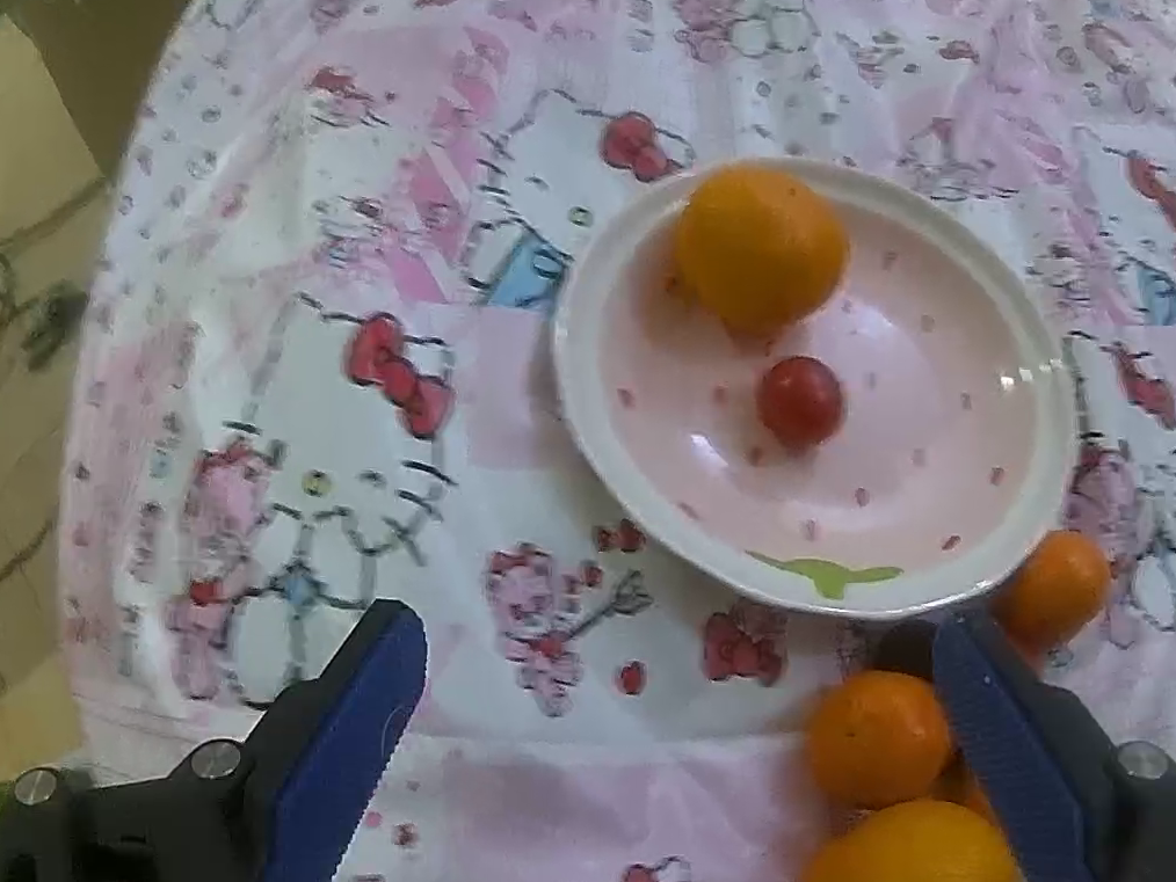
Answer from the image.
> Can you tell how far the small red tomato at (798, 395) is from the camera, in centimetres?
24.3 cm
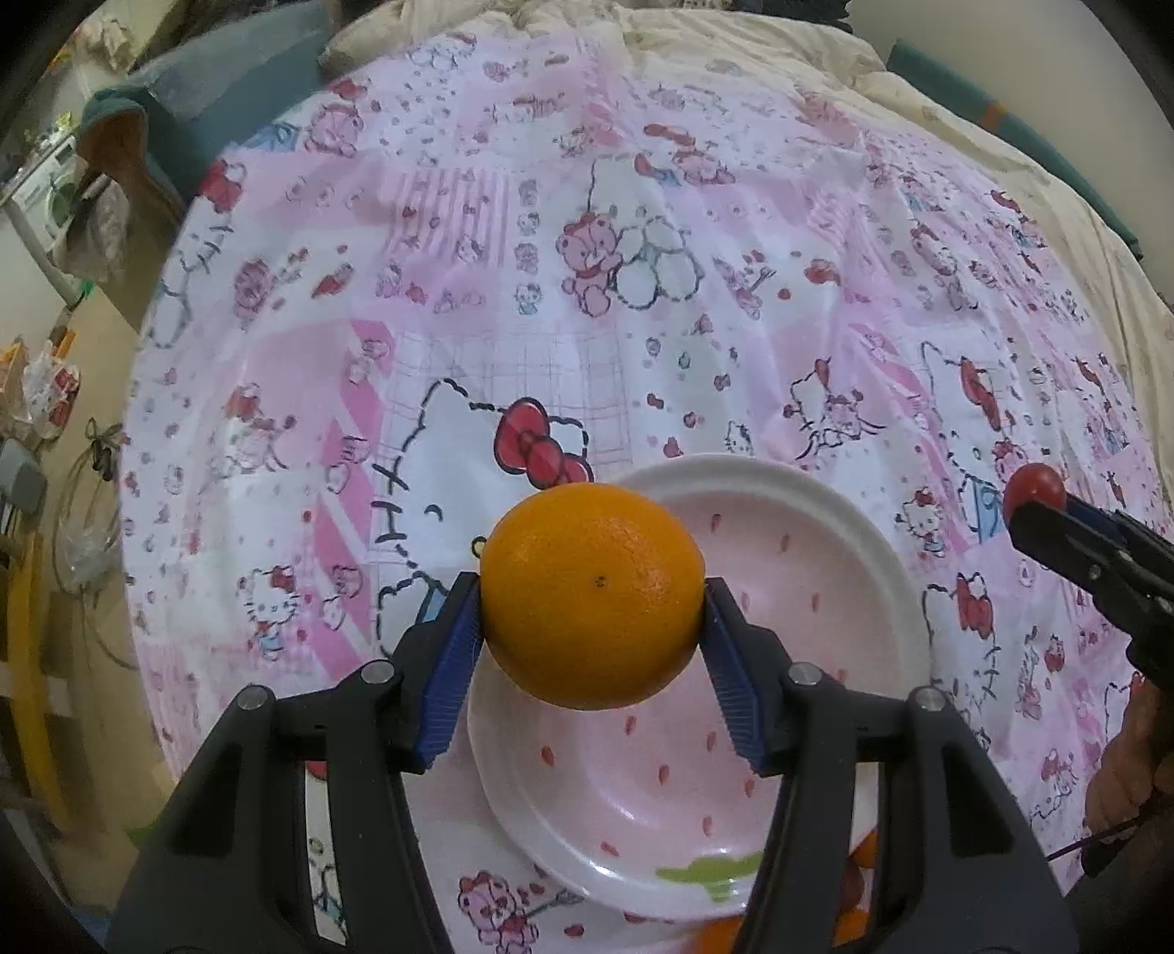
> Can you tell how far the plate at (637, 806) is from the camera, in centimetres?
14.7 cm
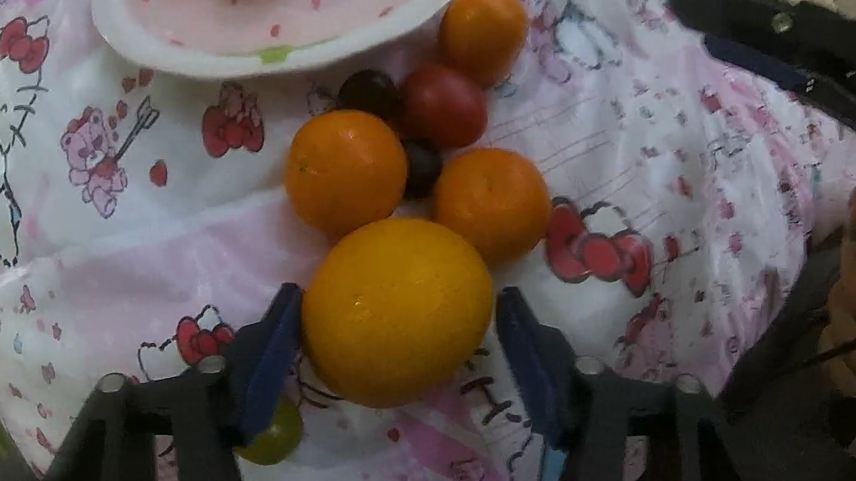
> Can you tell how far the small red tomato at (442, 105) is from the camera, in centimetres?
13.3 cm
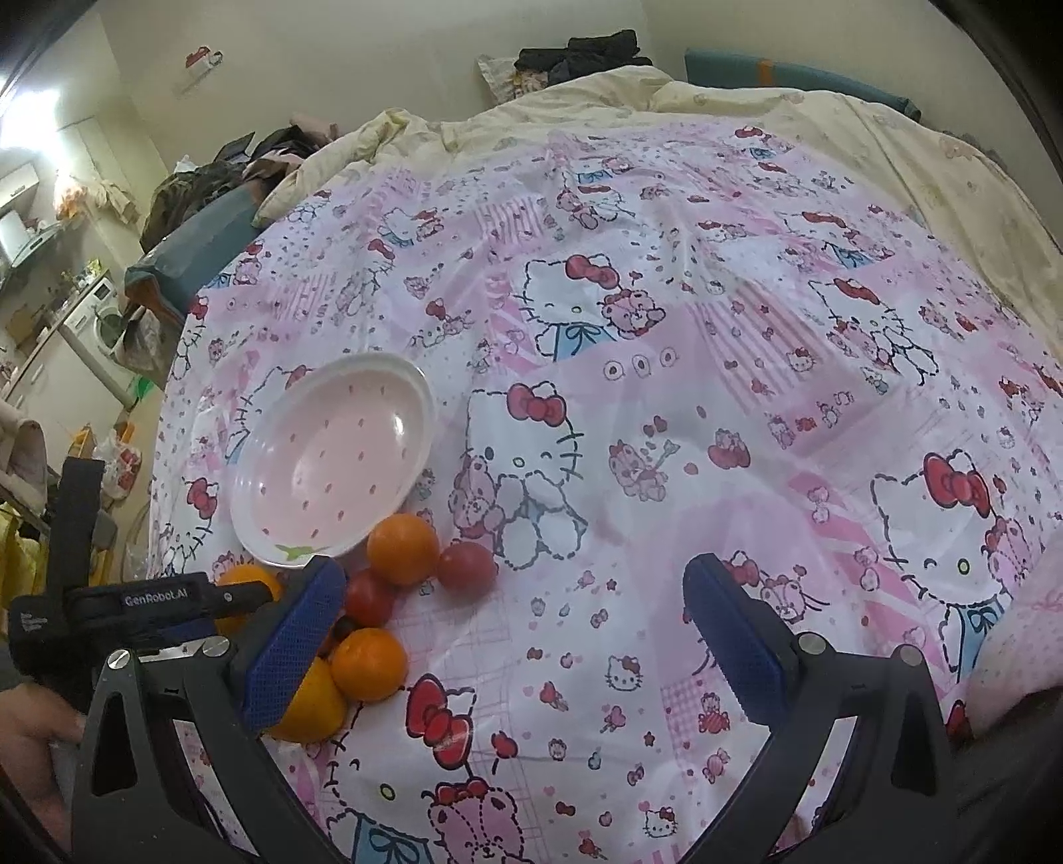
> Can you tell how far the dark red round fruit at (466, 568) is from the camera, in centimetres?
21.1 cm
